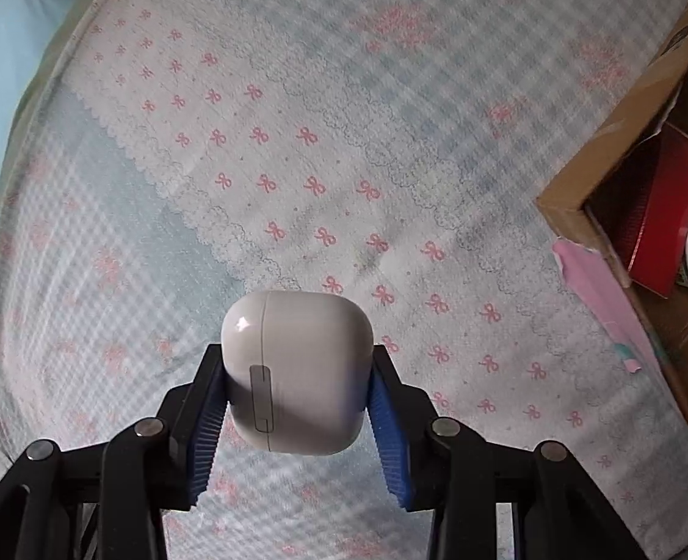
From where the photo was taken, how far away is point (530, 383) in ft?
0.881

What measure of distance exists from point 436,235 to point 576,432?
0.700 feet

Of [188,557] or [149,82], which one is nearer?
[149,82]

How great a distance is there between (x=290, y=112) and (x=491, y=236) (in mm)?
183

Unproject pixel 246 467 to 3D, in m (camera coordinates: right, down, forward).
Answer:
(-0.102, 0.213, 0.373)

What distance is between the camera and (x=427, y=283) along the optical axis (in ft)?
0.914

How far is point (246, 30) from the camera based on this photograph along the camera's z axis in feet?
0.891

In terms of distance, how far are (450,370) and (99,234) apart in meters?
0.399

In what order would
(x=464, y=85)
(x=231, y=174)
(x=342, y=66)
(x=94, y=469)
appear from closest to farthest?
(x=94, y=469)
(x=464, y=85)
(x=342, y=66)
(x=231, y=174)

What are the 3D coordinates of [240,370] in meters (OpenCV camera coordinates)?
(-0.026, 0.023, 0.091)

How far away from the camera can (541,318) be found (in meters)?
0.258

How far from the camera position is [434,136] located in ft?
0.825

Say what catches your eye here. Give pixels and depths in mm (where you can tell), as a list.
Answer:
- soft bed [281,101]: 278 mm
- bed sheet [354,101]: 261 mm
- open cardboard box [599,186]

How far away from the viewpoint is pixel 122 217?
354 millimetres

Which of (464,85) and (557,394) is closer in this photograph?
(464,85)

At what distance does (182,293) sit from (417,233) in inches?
9.10

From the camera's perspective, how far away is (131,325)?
380 millimetres

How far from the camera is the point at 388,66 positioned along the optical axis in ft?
0.812
